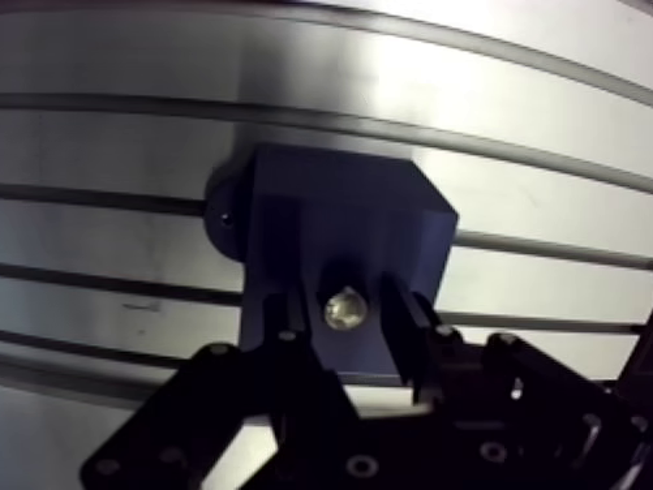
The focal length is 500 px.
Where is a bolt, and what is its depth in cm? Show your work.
Position in the image: (346, 310)
Opposite edges: (330, 326), (361, 296)
Size in the image = sqrt((361 - 330)^2 + (326 - 296)^2) = 43 px
Real size: about 1.6 cm
Distance from the camera = focal length * real size / size in the image = 500 * 1.6 / 43 = 18.6 cm
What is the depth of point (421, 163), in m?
0.230
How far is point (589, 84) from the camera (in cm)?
20.7
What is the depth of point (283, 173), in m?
0.189
